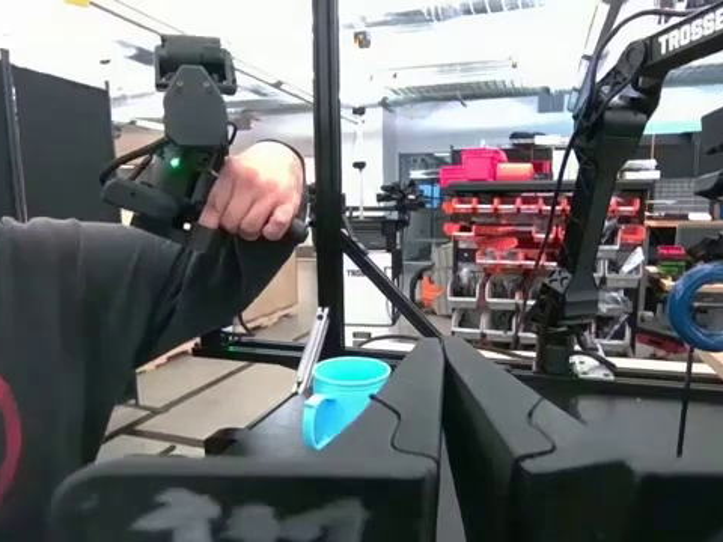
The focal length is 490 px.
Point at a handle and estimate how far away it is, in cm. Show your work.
Location: (714, 341)
Endpoints: (712, 264), (717, 351)
Apparent size = sqrt((717 - 712)^2 + (351 - 264)^2) = 87 px
Physical size ≈ 6.0 cm
Depth = focal length * physical size / apparent size = 490 * 6.0 / 87 = 33.8 cm
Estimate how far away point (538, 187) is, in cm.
247.6
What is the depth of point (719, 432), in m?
0.576
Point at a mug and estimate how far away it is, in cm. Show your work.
Location: (344, 393)
Endpoints: (302, 435), (364, 356)
Apparent size = sqrt((364 - 302)^2 + (435 - 356)^2) = 100 px
Physical size ≈ 11.3 cm
Depth = focal length * physical size / apparent size = 490 * 11.3 / 100 = 55.4 cm
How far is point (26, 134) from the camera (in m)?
2.175
